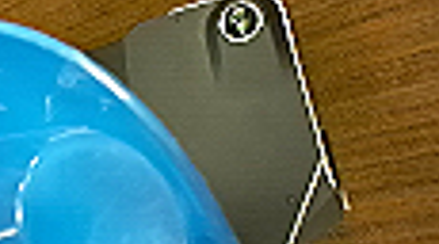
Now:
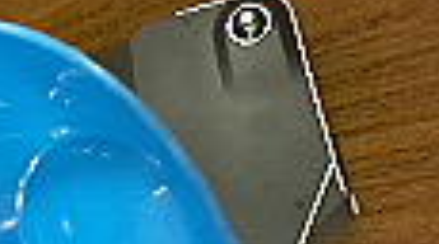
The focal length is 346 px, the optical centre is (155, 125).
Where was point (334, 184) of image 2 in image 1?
[323, 177]
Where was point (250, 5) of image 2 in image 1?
[241, 3]
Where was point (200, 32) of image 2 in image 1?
[193, 28]
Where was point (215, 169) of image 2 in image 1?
[207, 166]
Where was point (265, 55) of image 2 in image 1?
[257, 53]
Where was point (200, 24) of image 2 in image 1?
[193, 21]
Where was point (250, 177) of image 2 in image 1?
[241, 173]
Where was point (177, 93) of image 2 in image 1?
[170, 90]
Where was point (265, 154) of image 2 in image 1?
[256, 151]
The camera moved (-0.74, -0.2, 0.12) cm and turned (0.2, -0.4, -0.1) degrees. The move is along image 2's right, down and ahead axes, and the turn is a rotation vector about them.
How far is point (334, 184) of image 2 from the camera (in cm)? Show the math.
Same point in image 1: (323, 177)
Lens distortion: small
Without the rotation = (323, 177) rotated by (-0.2, 0.4, 0.1) degrees = (326, 179)
Disparity in x = 326 - 334 = -8 px, too small to triangulate
Estimated depth ~ 39.0 cm
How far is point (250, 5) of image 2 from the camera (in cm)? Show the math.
Same point in image 1: (241, 3)
Lens distortion: small
Without the rotation = (241, 3) rotated by (-0.2, 0.4, 0.1) degrees = (244, 4)
Disparity in x = 244 - 250 = -6 px, too small to triangulate
Estimated depth ~ 45.9 cm
